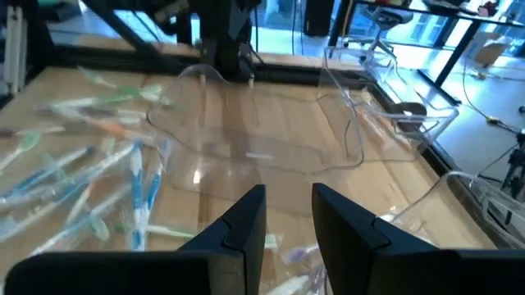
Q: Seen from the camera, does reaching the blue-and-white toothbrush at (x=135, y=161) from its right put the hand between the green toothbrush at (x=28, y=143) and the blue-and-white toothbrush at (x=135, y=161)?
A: No
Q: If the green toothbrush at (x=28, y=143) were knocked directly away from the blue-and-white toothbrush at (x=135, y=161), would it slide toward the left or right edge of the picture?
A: Left
